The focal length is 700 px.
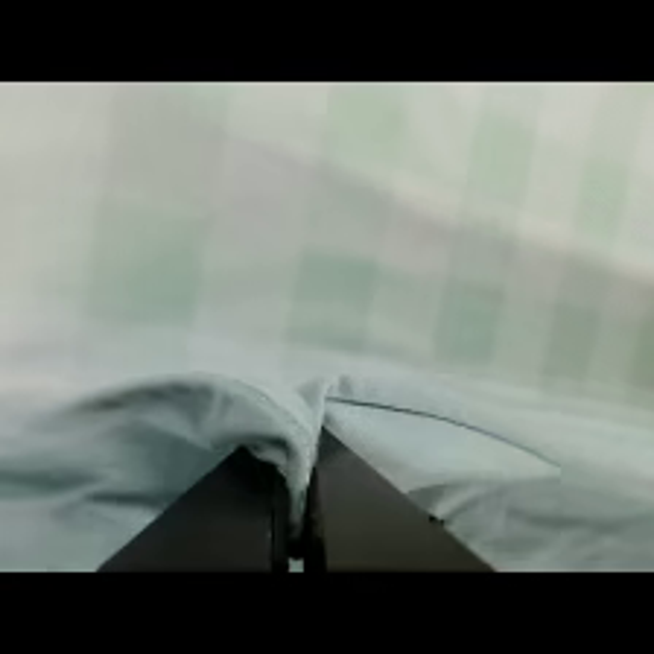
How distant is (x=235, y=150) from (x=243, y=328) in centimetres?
6.4

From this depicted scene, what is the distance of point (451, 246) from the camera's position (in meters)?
0.309

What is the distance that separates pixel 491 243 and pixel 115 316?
17.6 cm

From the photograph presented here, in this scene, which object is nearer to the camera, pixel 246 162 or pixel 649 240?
pixel 246 162

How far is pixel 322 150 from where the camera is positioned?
26.7 centimetres

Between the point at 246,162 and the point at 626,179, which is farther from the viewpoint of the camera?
the point at 626,179

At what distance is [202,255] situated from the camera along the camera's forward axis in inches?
9.77

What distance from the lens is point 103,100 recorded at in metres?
0.222

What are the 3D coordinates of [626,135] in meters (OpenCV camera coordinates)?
(0.165, -0.104, 0.359)

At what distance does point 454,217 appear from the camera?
0.307 m

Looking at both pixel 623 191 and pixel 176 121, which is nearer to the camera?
pixel 176 121

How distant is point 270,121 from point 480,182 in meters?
0.108

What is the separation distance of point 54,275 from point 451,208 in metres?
0.170

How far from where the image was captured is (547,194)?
1.101ft

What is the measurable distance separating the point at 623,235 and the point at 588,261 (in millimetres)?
30

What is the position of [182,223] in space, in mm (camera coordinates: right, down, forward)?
(-42, -40, 242)

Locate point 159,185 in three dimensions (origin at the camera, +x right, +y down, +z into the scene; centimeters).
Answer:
(-4.9, -5.1, 23.6)

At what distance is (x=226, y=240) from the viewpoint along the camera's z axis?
0.827 feet

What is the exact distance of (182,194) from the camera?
241 mm

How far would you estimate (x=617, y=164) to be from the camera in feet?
1.178

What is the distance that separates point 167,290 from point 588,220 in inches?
8.83
